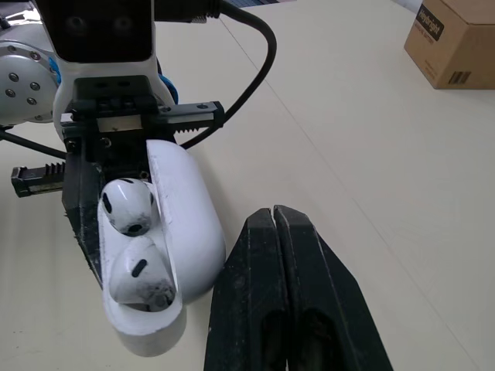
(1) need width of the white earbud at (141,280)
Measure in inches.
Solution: about 0.6 in
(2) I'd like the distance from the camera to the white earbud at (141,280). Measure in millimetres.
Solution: about 69 mm
